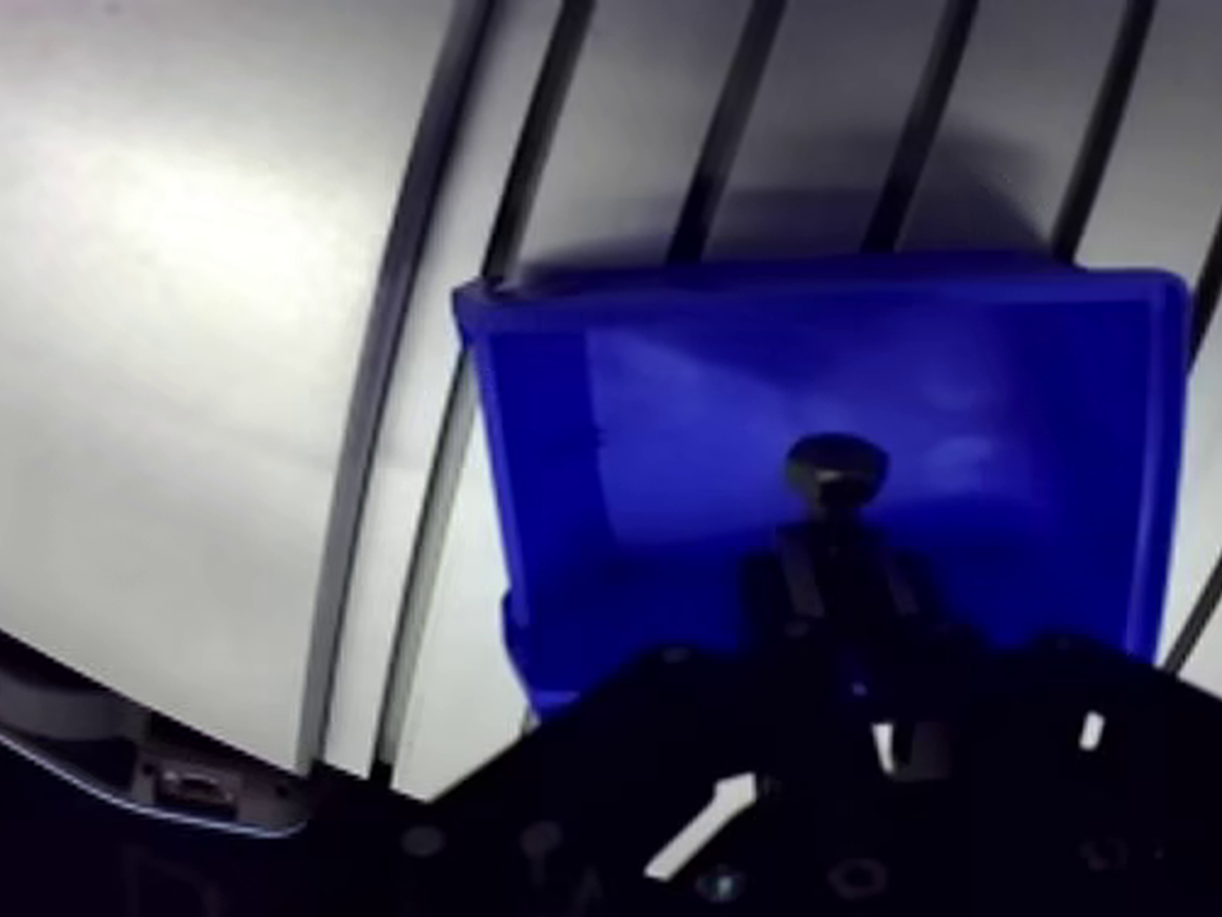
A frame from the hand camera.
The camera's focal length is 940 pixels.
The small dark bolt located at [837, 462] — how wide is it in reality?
1.8 cm

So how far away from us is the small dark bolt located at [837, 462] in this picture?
16.5 cm

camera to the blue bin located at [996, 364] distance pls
25.6 cm

